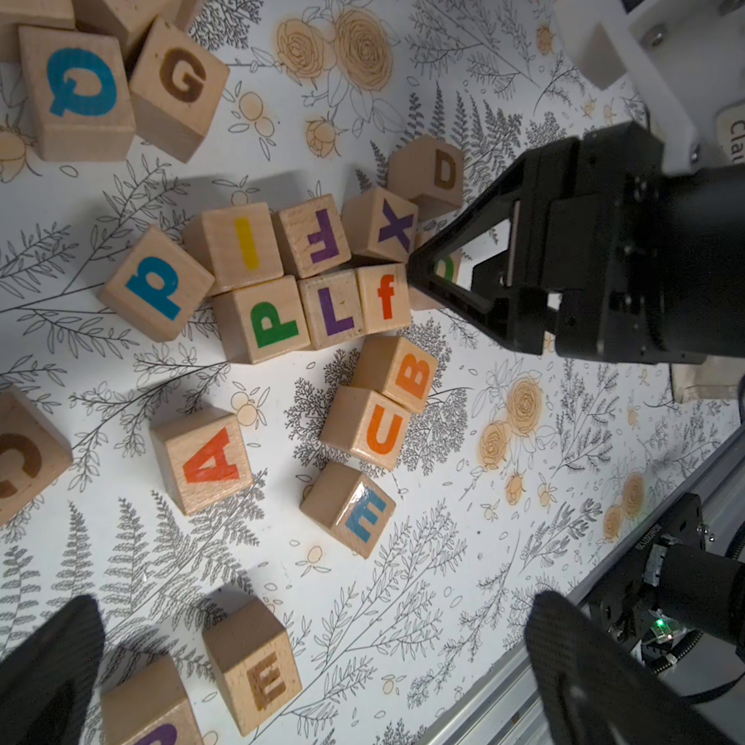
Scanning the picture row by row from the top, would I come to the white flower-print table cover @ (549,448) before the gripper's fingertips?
yep
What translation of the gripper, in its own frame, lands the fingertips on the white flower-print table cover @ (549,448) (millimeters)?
181 right, then 117 down, then 207 forward
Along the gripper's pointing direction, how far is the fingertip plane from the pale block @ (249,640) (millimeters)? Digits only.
55
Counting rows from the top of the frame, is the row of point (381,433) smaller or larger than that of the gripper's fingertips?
smaller
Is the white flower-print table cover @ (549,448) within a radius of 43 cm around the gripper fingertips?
yep
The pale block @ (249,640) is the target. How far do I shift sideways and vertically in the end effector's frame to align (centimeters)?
2.6 left, then 9.6 down
